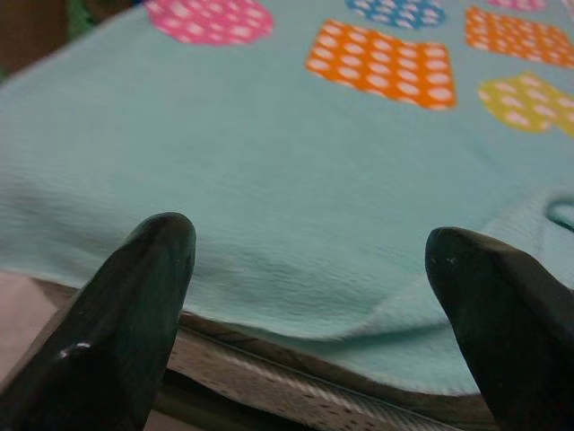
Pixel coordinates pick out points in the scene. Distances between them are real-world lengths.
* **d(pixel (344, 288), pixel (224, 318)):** 6.1 centimeters
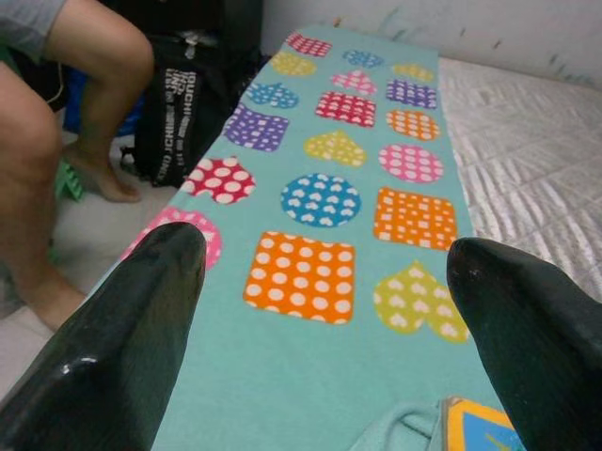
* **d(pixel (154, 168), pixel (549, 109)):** 114.6 centimeters
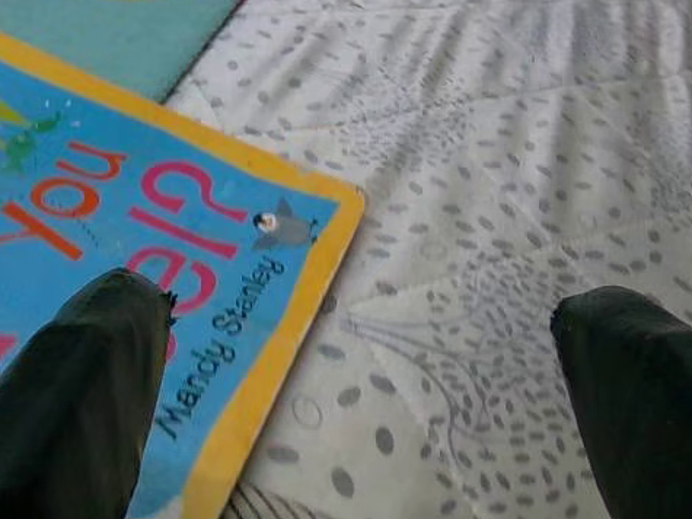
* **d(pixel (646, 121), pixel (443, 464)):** 25.0 centimeters
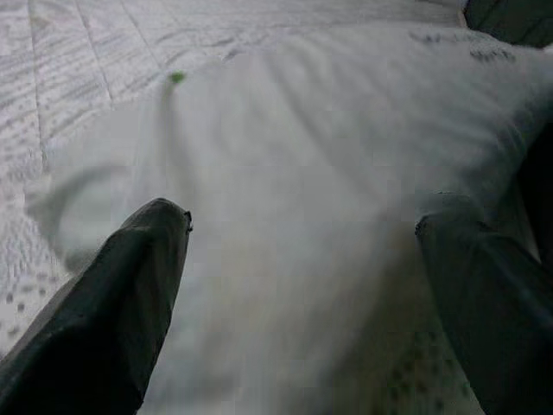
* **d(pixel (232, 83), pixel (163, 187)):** 11.7 centimeters
